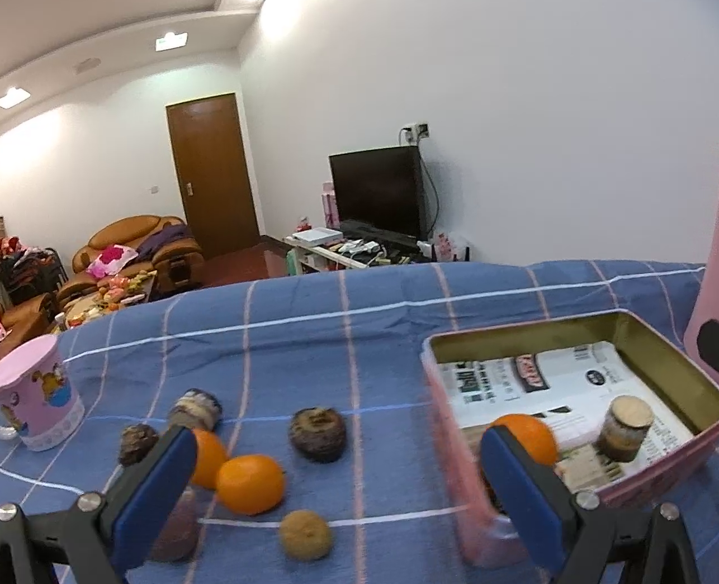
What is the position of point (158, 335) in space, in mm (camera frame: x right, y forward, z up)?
(-201, 299, -39)

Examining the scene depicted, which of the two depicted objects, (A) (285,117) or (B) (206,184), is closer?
(A) (285,117)

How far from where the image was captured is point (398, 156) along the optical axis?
1.51 meters

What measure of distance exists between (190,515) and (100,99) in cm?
467.1

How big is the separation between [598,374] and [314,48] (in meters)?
2.67

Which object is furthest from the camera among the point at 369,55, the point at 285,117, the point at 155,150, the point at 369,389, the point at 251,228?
the point at 251,228

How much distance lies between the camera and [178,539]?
0.12 meters

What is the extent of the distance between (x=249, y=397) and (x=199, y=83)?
4574 mm

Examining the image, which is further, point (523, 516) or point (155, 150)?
point (155, 150)

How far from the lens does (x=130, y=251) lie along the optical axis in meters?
2.82

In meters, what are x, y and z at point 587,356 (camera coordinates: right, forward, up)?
(0.204, 0.251, -0.050)

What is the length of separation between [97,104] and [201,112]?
1.39 metres

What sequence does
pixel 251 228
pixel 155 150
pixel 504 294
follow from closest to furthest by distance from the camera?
pixel 504 294 < pixel 155 150 < pixel 251 228

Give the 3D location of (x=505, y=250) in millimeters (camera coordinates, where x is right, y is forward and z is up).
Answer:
(605, 1331, 182)

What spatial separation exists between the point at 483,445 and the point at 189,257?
10.731 ft

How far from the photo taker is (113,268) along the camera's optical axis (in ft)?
8.53

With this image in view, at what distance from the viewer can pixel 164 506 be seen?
0.07m

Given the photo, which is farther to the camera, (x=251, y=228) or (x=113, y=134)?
(x=251, y=228)

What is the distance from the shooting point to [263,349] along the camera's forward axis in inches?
11.14

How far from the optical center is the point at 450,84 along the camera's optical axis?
127.8 cm

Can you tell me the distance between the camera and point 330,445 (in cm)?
19.3

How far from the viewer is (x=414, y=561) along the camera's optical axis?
12.5 centimetres

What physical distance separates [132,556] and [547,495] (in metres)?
0.10
